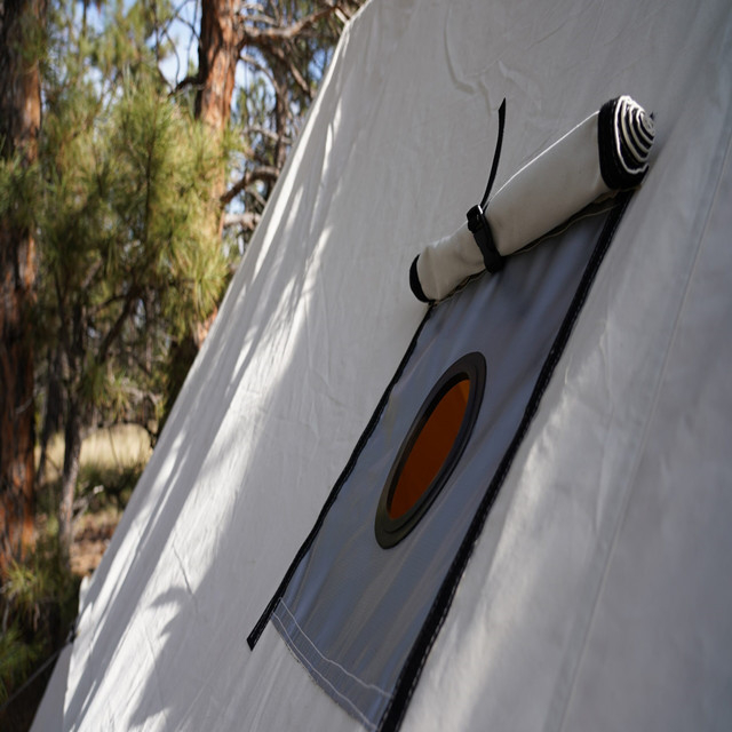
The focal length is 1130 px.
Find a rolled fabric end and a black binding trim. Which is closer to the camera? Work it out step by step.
Rolled fabric end: at (543, 195), depth ≈ 143.5 cm
Black binding trim: at (336, 487), depth ≈ 174.6 cm
Compare the depths: 143.5 < 174.6
Closer to the camera: rolled fabric end
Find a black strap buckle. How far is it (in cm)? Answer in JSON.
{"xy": [484, 239], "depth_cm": 156.9}
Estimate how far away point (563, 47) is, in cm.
165.4
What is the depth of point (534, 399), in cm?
127.5
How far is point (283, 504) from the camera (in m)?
1.929
